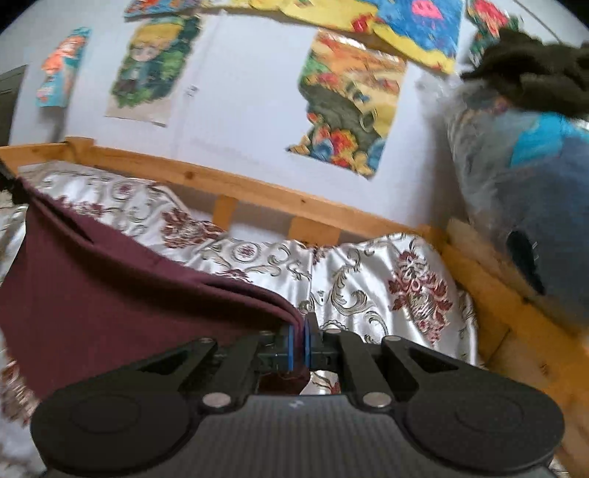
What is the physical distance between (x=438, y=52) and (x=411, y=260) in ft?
1.95

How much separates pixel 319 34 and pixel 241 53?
0.701 ft

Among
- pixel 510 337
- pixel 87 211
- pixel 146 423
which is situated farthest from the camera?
pixel 87 211

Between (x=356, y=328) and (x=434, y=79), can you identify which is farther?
(x=434, y=79)

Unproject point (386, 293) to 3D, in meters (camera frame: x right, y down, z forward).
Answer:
(0.147, 0.062, 0.436)

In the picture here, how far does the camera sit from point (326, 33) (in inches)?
21.48

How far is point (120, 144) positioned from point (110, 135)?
0.186ft

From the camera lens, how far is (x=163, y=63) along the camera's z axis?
570 mm

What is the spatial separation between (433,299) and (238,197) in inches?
18.65

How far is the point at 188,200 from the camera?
2.133 feet

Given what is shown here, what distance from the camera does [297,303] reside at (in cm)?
43.9

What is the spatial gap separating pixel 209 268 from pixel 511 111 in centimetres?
62.0

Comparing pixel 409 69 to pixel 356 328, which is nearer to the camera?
pixel 356 328

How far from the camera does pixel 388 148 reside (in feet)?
2.10

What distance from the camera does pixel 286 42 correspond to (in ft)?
1.84

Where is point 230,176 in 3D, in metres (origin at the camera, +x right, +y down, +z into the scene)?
(-0.158, -0.188, 0.610)

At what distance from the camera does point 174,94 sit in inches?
23.78

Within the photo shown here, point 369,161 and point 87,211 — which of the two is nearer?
point 87,211

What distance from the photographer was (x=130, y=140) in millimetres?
641

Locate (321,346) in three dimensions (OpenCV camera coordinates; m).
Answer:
(0.009, 0.034, 0.098)

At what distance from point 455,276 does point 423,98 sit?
47.4 centimetres

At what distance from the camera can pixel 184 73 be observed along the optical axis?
0.58 m

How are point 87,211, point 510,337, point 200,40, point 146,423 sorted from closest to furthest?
point 146,423 → point 510,337 → point 87,211 → point 200,40
